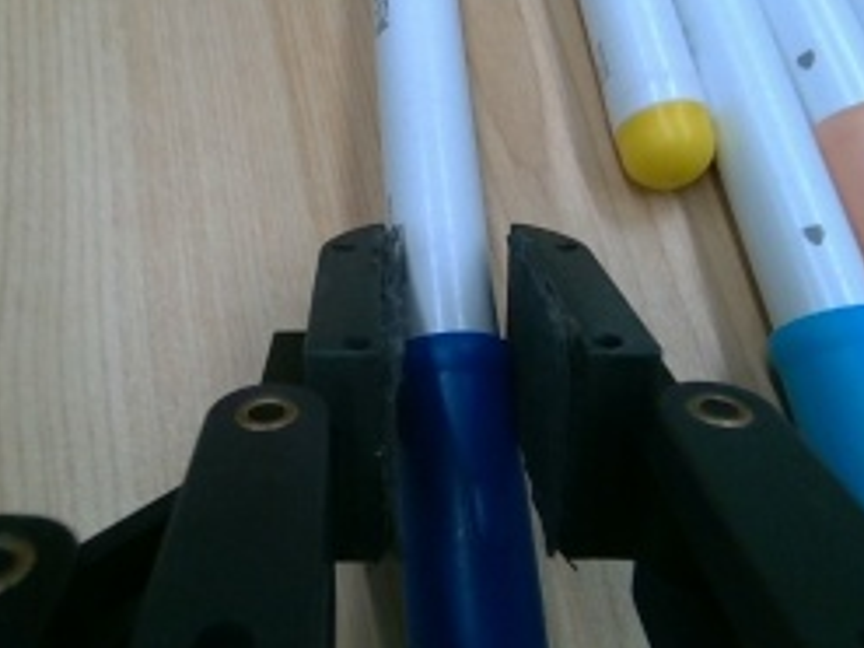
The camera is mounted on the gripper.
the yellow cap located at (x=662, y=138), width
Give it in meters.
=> About 0.015 m
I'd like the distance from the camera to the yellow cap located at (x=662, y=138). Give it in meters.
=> About 0.119 m
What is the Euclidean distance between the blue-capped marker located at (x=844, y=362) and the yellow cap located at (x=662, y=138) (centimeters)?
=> About 4.1 cm
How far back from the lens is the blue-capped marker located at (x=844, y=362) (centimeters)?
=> About 10.0 cm
